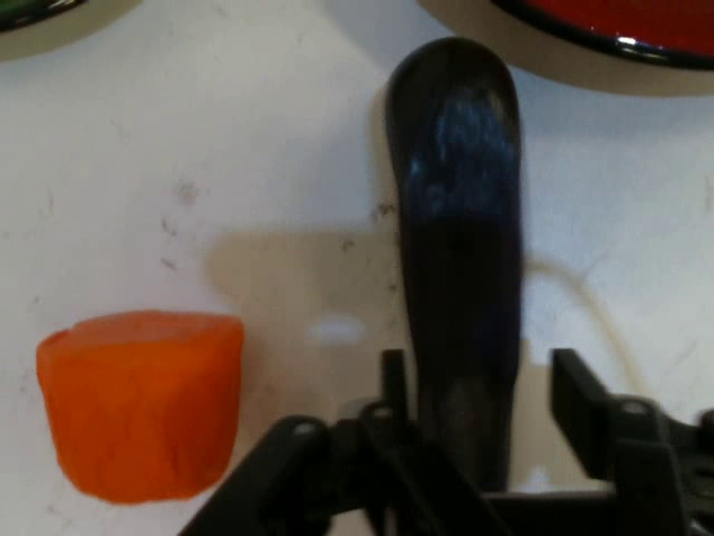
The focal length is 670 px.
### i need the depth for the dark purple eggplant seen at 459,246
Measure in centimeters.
19.7 cm

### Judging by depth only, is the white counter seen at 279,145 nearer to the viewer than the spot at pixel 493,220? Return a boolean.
false

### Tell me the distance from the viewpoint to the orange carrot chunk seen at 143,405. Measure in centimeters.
19.1 cm

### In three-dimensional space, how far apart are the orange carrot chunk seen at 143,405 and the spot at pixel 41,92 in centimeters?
12.7 cm

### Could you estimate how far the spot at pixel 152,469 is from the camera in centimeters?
19.4 cm

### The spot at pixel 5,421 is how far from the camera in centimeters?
24.4 cm

